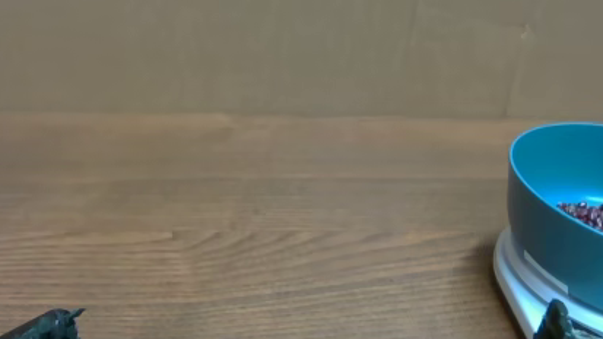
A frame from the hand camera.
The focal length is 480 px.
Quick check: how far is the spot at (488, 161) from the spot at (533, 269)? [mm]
roughly 223 millimetres

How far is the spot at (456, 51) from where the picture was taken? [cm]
Close to 59.7 centimetres.

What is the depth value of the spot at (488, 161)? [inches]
It's about 20.2 inches away.

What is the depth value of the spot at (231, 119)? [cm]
Roughly 59.0 centimetres.

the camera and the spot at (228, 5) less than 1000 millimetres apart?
Yes

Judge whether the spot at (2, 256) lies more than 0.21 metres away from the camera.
Yes

